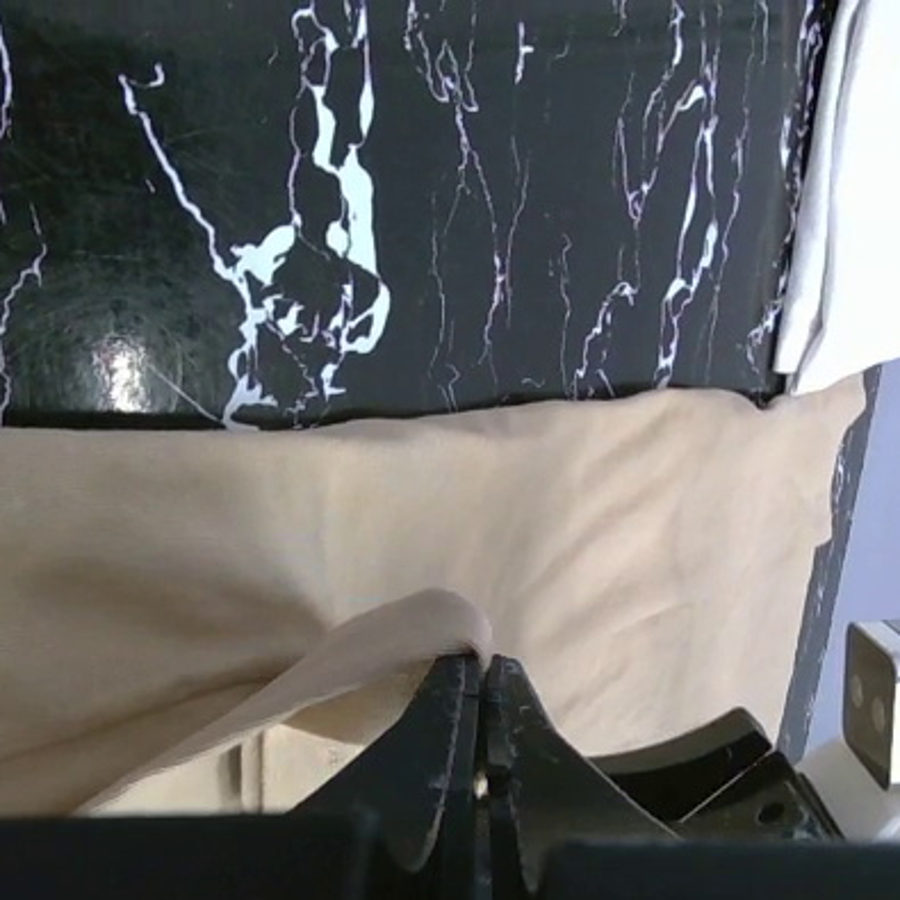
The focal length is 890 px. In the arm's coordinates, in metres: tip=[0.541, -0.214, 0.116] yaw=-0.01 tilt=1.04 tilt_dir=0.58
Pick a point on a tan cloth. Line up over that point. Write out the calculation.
Tan cloth: at (19, 620)
Where the gripper would land: (174, 559)
Offset right in the picture ≈ -0.034 m
Offset up in the picture ≈ -0.003 m
Picture right, in the arm's axes = (cos(yaw), sin(yaw)) = (cos(-0.01), sin(-0.01)) = (1.000, -0.010)
Picture up, in the arm's axes = (-sin(yaw), cos(yaw)) = (0.010, 1.000)
Move = offset right · picture right + offset up · picture up = -0.034 · (1.000, -0.010) + (-0.003) · (0.010, 1.000) = (-0.034, -0.003) m
Goal = tip + move = (0.541, -0.214) + (-0.034, -0.003) = (0.507, -0.217) m
Distance to move = √((-0.034)² + (-0.003)²) = 0.034 m
Lined up to begin with (within 0.02 m)? 0.034 ≥ 0.02, so no
